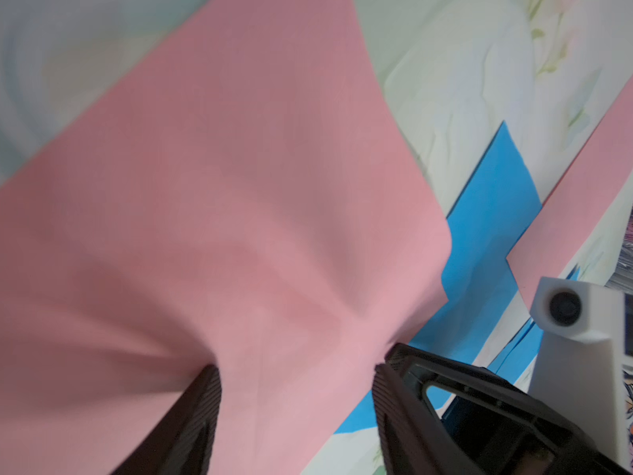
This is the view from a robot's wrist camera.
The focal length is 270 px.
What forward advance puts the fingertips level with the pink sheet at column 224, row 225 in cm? Around 0.7cm to go.
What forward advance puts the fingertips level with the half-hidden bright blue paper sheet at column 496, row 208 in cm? Around 7.8cm to go.
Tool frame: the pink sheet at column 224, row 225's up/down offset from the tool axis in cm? Looks like 5.5cm up.
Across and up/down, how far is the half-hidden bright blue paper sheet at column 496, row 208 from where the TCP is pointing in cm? Jog 11.2cm to the right and 2.9cm up.
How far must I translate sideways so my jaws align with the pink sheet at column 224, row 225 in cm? Around 2.2cm to the left.
